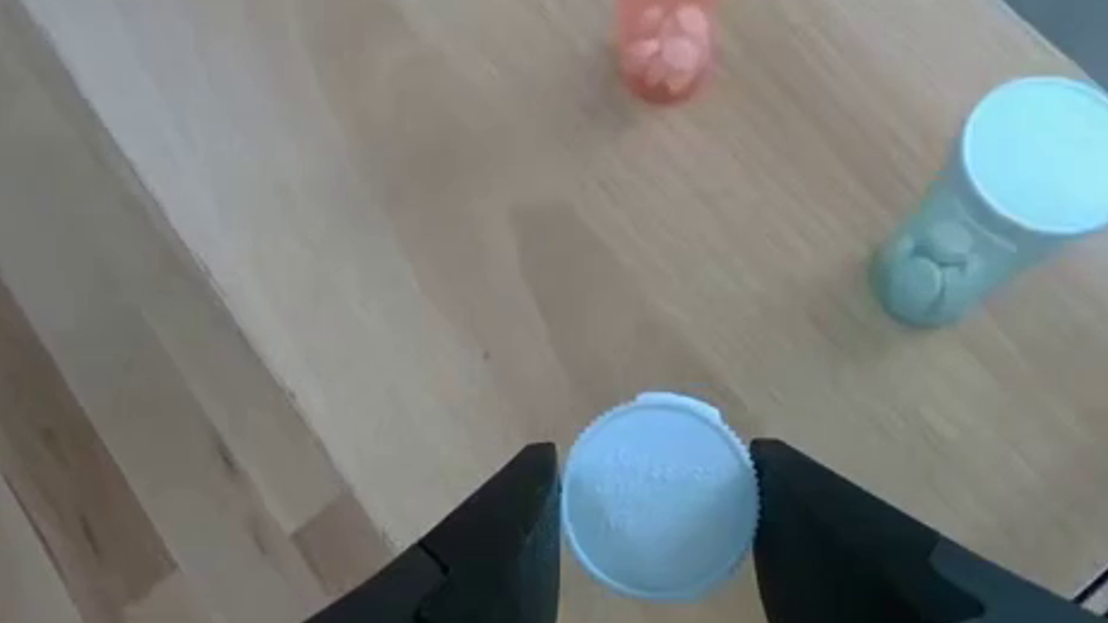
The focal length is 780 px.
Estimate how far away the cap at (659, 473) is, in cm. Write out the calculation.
Real size ≈ 2.6 cm
Endpoints: (659, 393), (659, 600)
Apparent size = 600 − 393 = 207 px
Distance = focal length × real size ÷ apparent size = 780 × 2.6 ÷ 207 = 9.8 cm
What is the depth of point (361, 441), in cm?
17.6
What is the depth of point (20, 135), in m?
0.373
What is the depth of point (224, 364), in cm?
33.7
